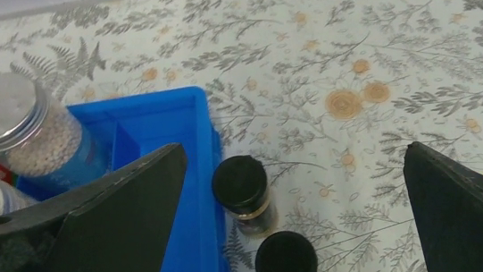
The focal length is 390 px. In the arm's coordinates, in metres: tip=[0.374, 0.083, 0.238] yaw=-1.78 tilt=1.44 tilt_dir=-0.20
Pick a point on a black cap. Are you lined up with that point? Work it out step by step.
Black cap: pixel (287, 256)
Where the gripper would land if lowered straight down: (307, 235)
Offset right in the image ≈ -0.013 m
Offset up in the image ≈ -0.014 m
Image right, in the arm's axes = (cos(yaw), sin(yaw)) = (cos(-1.78), sin(-1.78)) = (-0.208, -0.978)
Image up, in the arm's axes = (-sin(yaw), cos(yaw)) = (0.978, -0.208)
Move = offset right * image right + offset up * image up = -0.013 * (-0.208, -0.978) + (-0.014) * (0.978, -0.208) = (-0.011, 0.016) m
New position = tip + move = (0.374, 0.083) + (-0.011, 0.016) = (0.363, 0.099) m
Length of the move = sqrt((-0.011)^2 + 0.016^2) = 0.019 m
Lined up (within 0.02 m)? 0.019 < 0.02, so yes
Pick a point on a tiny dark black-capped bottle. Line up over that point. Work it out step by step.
Tiny dark black-capped bottle: pixel (239, 179)
Where the gripper would land if lowered straight down: (307, 235)
Offset right in the image ≈ -0.048 m
Offset up in the image ≈ 0.039 m
Image right, in the arm's axes = (cos(yaw), sin(yaw)) = (cos(-1.78), sin(-1.78)) = (-0.208, -0.978)
Image up, in the arm's axes = (-sin(yaw), cos(yaw)) = (0.978, -0.208)
Move = offset right * image right + offset up * image up = -0.048 * (-0.208, -0.978) + 0.039 * (0.978, -0.208) = (0.048, 0.039) m
New position = tip + move = (0.374, 0.083) + (0.048, 0.039) = (0.422, 0.122) m
Length of the move = sqrt(0.048^2 + 0.039^2) = 0.062 m
Lined up to begin with (within 0.02 m)? 0.062 >= 0.02, so no
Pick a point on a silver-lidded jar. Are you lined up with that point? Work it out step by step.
Silver-lidded jar: pixel (13, 123)
Where the gripper would land if lowered straight down: (307, 235)
Offset right in the image ≈ -0.192 m
Offset up in the image ≈ 0.060 m
Image right, in the arm's axes = (cos(yaw), sin(yaw)) = (cos(-1.78), sin(-1.78)) = (-0.208, -0.978)
Image up, in the arm's axes = (-sin(yaw), cos(yaw)) = (0.978, -0.208)
Move = offset right * image right + offset up * image up = -0.192 * (-0.208, -0.978) + 0.060 * (0.978, -0.208) = (0.099, 0.175) m
New position = tip + move = (0.374, 0.083) + (0.099, 0.175) = (0.473, 0.258) m
Length of the move = sqrt(0.099^2 + 0.175^2) = 0.201 m
Lined up (within 0.02 m)? 0.201 >= 0.02, so no
